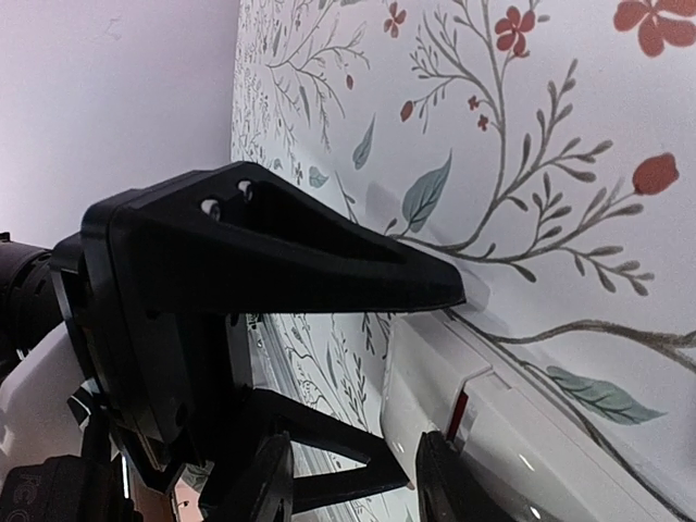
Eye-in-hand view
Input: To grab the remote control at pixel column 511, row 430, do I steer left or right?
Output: right
